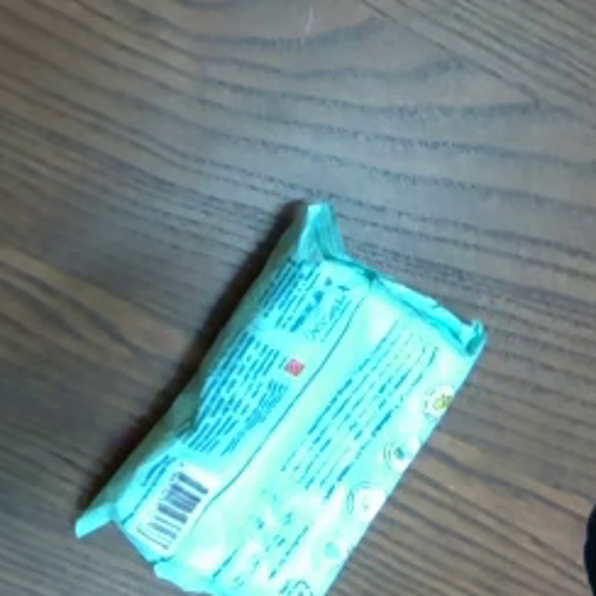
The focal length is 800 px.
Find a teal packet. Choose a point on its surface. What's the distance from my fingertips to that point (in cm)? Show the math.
Where the fingertips would meet: pixel (197, 505), depth ~ 9.5 cm
Teal packet: pixel (243, 499), depth ~ 24.6 cm
Ahead = object depth - fingertip depth = 24.6 - 9.5 = 15.1 cm
Right of the fingertips ~ 1.3 cm
Down from the fingertips ~ 5.2 cm
Distance = sqrt(ahead**2 + right**2 + down**2) = sqrt(15.1**2 + 1.3**2 + 5.2**2) = 16.0 cm
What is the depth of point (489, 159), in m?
0.274
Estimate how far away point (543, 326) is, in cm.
27.8
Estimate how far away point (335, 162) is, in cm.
26.8
